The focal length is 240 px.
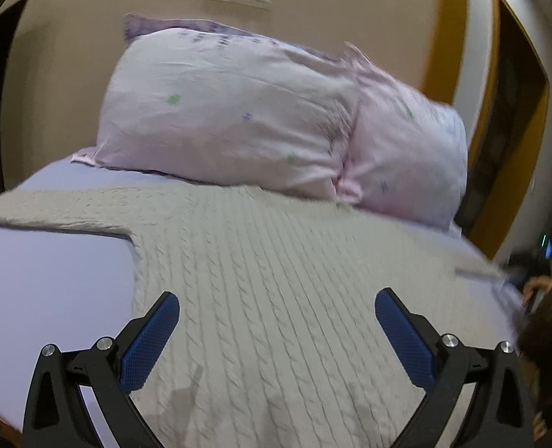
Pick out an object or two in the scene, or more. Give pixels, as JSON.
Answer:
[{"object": "lavender bed sheet", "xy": [48, 278]}, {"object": "beige cable-knit sweater", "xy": [278, 290]}]

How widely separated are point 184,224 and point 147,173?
0.20m

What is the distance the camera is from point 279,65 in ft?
1.31

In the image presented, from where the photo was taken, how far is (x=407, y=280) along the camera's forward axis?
0.30 m

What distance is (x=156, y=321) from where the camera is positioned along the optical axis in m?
0.09

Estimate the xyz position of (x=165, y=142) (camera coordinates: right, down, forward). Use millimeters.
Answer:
(-199, -147, 374)

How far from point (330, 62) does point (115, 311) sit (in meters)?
0.59

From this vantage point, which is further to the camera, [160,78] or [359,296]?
[160,78]

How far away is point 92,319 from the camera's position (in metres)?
0.14

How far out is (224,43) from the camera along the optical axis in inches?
14.74

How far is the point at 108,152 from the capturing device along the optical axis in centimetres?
36.8

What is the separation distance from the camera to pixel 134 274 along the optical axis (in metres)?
0.20

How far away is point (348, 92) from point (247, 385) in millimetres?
564

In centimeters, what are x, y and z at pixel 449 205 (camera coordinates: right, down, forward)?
(51.3, -5.5, 55.9)

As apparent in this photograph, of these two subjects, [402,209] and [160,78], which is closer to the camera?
[160,78]

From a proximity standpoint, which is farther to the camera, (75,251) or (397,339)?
(75,251)

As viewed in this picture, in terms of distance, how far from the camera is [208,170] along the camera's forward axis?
0.41 metres

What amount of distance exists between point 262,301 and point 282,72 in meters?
0.42
